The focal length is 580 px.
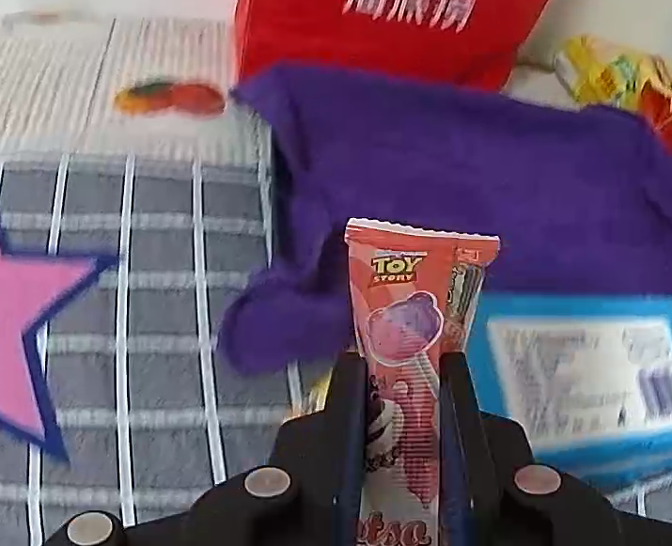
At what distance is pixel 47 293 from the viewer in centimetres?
28.0

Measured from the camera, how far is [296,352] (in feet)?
0.929

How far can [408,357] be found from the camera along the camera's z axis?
117 millimetres

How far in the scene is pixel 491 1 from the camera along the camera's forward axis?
38.0cm

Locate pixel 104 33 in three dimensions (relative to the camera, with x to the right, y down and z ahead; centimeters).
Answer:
(-19.8, -19.4, 42.8)

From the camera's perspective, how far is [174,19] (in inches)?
18.17

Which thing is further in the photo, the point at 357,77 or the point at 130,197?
the point at 357,77

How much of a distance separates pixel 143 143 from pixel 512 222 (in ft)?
0.838

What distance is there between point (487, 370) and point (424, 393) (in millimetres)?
137

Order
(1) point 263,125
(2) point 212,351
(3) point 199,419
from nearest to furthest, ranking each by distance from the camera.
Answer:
(3) point 199,419 → (2) point 212,351 → (1) point 263,125

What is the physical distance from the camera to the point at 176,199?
1.096 ft

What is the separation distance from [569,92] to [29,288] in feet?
1.672

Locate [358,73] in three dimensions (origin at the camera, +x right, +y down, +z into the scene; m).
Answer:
(0.015, -0.142, 0.397)

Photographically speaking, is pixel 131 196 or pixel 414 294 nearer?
pixel 414 294

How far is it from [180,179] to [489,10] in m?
0.253

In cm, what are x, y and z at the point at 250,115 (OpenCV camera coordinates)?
(-6.3, -11.1, 40.1)

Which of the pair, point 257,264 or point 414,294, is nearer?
point 414,294

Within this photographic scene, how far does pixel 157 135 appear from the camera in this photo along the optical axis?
1.210 ft

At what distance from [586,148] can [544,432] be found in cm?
30.0

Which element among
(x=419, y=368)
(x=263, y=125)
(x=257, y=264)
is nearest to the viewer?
(x=419, y=368)

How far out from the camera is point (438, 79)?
0.436 m

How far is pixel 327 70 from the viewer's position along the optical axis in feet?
1.287

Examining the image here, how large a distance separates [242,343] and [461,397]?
0.192 meters
